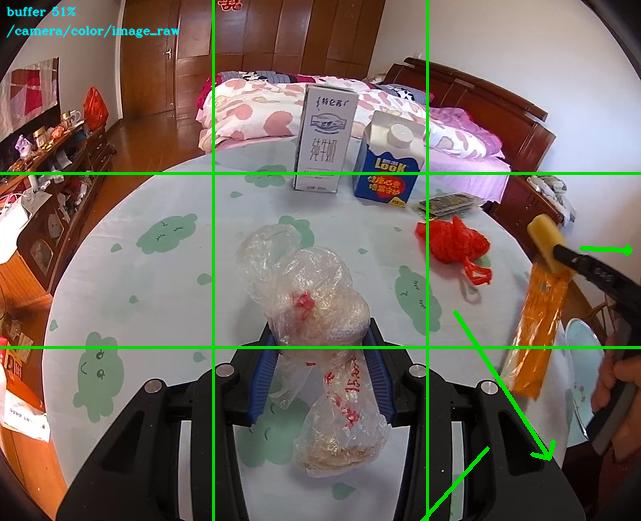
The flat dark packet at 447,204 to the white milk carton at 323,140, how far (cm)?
It's about 18.9 centimeters.

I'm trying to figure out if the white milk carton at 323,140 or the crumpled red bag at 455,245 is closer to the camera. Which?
The crumpled red bag is closer to the camera.

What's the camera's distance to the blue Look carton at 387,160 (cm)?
The blue Look carton at 387,160 sits about 26.7 centimeters away.

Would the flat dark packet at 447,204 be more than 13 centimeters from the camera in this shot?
Yep.

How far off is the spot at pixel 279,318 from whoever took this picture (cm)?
About 10.2 centimeters from the camera.

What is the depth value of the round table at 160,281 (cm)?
Estimated at 16.8 centimeters.

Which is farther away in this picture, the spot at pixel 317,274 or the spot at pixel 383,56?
the spot at pixel 383,56

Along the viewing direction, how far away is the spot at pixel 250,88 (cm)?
Roughly 89.9 centimeters.

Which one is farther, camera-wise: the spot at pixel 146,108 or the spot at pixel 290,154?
The spot at pixel 146,108 is the more distant one.

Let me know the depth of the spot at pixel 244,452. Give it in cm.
Roughly 10.4 centimeters.

